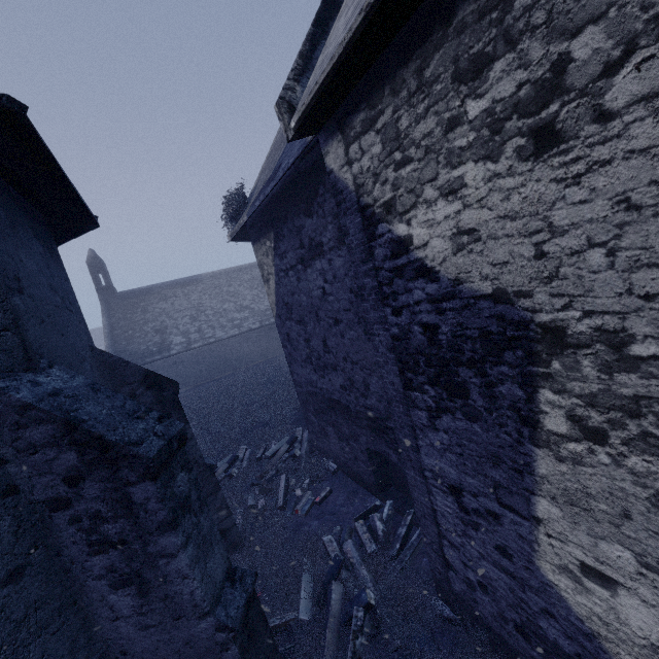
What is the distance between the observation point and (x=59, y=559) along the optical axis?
117 inches

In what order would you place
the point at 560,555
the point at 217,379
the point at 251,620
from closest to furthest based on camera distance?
the point at 560,555
the point at 251,620
the point at 217,379

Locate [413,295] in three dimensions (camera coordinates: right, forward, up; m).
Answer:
(0.87, 3.41, 0.36)

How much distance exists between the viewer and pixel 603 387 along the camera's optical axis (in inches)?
83.4

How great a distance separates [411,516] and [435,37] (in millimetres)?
7278

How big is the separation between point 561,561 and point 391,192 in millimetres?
3626

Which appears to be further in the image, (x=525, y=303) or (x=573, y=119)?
(x=525, y=303)

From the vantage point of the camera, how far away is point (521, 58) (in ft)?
6.44

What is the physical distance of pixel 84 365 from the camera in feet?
15.5

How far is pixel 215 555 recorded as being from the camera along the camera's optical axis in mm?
3496

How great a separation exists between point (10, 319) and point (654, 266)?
4.78m

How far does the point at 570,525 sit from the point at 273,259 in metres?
7.56

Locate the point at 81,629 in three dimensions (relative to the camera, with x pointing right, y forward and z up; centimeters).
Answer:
(-229, 304, -277)

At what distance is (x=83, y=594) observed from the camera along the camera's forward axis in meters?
3.05

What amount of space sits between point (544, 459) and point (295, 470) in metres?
8.17

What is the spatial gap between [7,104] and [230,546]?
24.5 feet

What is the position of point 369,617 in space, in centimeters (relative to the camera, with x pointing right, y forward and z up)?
(57, 470, -410)

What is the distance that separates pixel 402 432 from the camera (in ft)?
14.5

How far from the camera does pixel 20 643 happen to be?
267 cm

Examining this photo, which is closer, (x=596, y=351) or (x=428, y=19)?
(x=596, y=351)

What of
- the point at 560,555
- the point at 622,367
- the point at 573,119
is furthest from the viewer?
the point at 560,555

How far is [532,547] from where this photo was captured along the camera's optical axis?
3.05 metres

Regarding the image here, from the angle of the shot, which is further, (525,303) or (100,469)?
(100,469)
